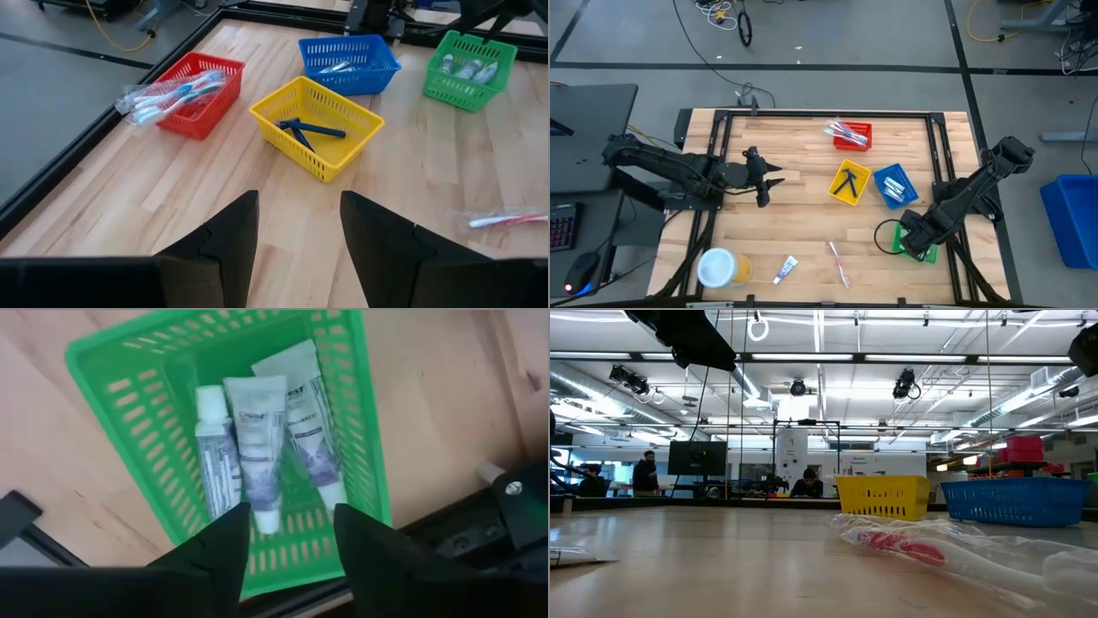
- axial distance tip to the green tray seen at <360, 438> (millimeters): 34
- the green tray seen at <360, 438> left or right of hand: right
- Vertical TCP aim correction toward the green tray seen at <360, 438> (wrist cam): up
